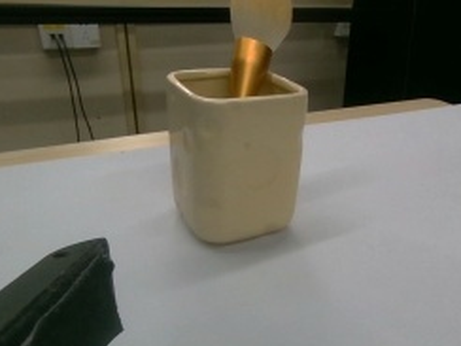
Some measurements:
Teleop here, how wide is the cream ceramic square cup so I can set the jaws? Give it in cm. 9.5cm.
